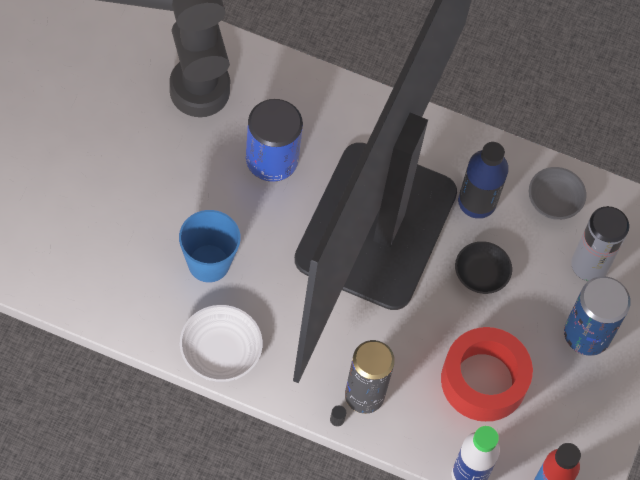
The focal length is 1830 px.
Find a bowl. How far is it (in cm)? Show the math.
Pixel: (221, 343)
Edge pixels: (180, 343), (261, 343)
Apparent span = 261 − 180 = 81 px
Physical span ≈ 10.7 cm
Depth = focal length × physical span ÷ apparent span = 1830 × 10.7 ÷ 81 = 241.7 cm
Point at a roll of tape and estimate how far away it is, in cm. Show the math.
Pixel: (495, 348)
Edge pixels: (465, 416), (507, 332)
Apparent span = √((507 − 465)² + (416 − 332)²) = 94 px
Physical span ≈ 12.4 cm
Depth = focal length × physical span ÷ apparent span = 1830 × 12.4 ÷ 94 = 241.4 cm
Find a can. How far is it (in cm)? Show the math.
Pixel: (600, 243)
Edge pixels: (582, 235), (617, 252)
Apparent span = √((617 − 582)² + (252 − 235)²) = 39 px
Physical span ≈ 5.1 cm
Depth = focal length × physical span ÷ apparent span = 1830 × 5.1 ÷ 39 = 239.3 cm
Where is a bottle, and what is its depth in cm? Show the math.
Pixel: (483, 181)
Edge pixels: (465, 173), (503, 186)
Apparent span = √((503 − 465)² + (186 − 173)²) = 40 px
Physical span ≈ 5.4 cm
Depth = focal length × physical span ÷ apparent span = 1830 × 5.4 ÷ 40 = 247.1 cm
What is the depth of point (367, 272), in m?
2.486
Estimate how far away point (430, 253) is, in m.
2.506
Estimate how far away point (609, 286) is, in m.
2.377
